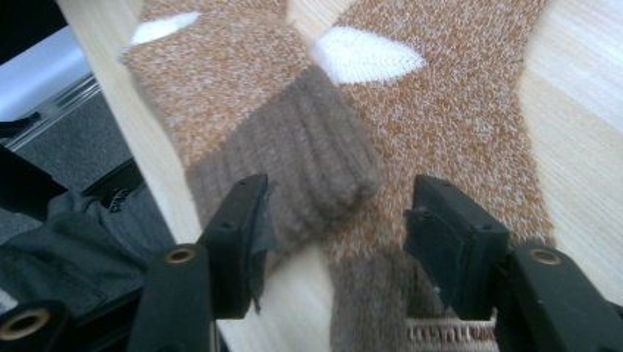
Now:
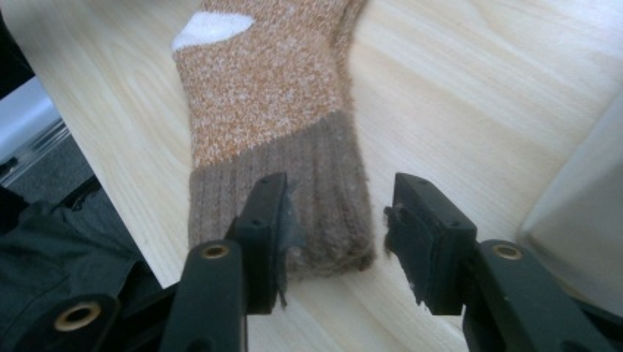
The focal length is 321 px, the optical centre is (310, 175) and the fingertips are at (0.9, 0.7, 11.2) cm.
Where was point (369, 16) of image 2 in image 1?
[545, 38]
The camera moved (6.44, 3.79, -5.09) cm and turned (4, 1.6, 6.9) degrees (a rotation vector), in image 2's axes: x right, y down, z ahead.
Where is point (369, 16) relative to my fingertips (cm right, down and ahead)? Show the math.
In image 1: (545, 38)
Lens distortion: small
With the camera's turn undone = (545, 38) rotated by (-4, -1.6, -6.9) degrees = (509, 41)
Disparity in x = 509 - 369 = 140 px
Pixels from centre = 509 - 310 = 199 px
Depth = (focal length * move right - pixels from centre * move ahead) / disparity = (321 * 6.44 - 199 * (-5.09)) / 140 = (2067.24 - (-1012.91)) / 140 = 3080.15 / 140 = 22.0 cm
Right of the camera = (x - centre x) * depth / focal length = (369 - 310) * 22.0 / 321 = 4.0 cm
Down from the camera = (y - centre y) * depth / focal length = (16 - 175) * 22.0 / 321 = -10.9 cm
From the fingertips = (right, down, depth) - fingertips = (4.0, -10.9, 22.0) - (0.9, 0.7, 11.2) = (3.1, -11.6, 10.8) cm
If I closed now, would that point be between the fingertips? no
